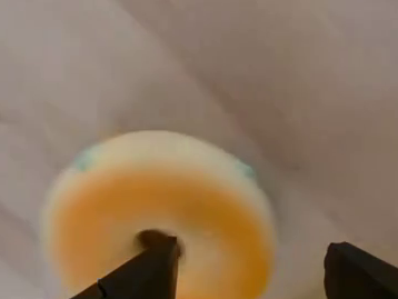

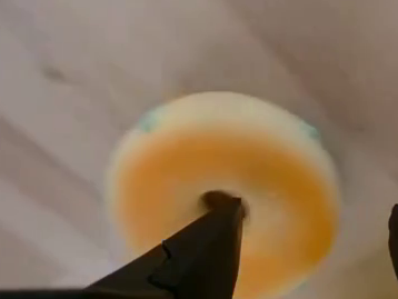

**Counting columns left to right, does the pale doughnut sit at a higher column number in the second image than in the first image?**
yes

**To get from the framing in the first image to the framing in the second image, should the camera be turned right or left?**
left

